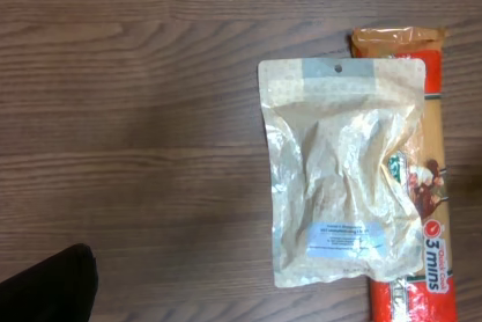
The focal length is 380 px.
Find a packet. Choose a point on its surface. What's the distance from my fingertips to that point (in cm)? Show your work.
Where the fingertips would meet: at (285, 266), depth ≈ 9.5 cm
Packet: at (341, 104), depth ≈ 37.3 cm
Ahead = object depth − fingertip depth = 37.3 − 9.5 = 27.8 cm
Right of the fingertips ≈ 5.3 cm
Down from the fingertips ≈ -6.2 cm
Total distance = √(ahead² + right² + down²) = √(27.8² + 5.3² + (-6.2)²) = 29.0 cm
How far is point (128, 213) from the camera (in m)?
0.371
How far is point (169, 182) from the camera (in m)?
0.375
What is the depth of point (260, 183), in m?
0.385
